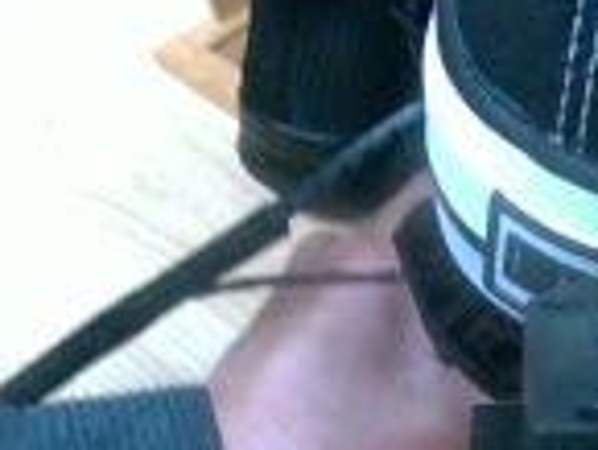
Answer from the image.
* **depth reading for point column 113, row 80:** 49.9 centimeters
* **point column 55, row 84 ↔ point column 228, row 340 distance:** 19.6 centimeters
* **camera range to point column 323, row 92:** 36.0 centimeters
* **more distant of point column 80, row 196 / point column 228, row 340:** point column 80, row 196
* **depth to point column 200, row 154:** 45.1 centimeters
